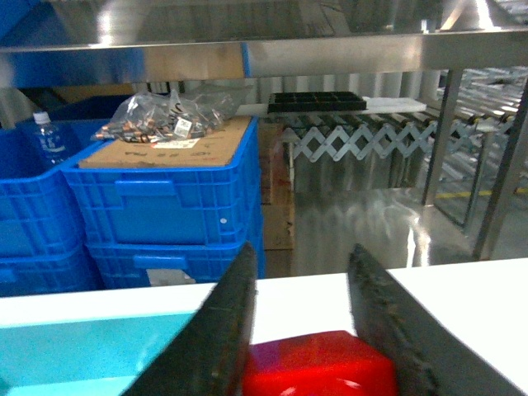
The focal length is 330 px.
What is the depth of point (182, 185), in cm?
57.5
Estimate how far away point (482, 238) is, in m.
1.039
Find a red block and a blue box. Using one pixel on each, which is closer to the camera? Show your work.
Red block: at (318, 363), depth ~ 6.9 cm
Blue box: at (82, 350), depth ~ 40.9 cm
Compare the depths: 6.9 < 40.9
Closer to the camera: red block
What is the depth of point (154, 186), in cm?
56.4
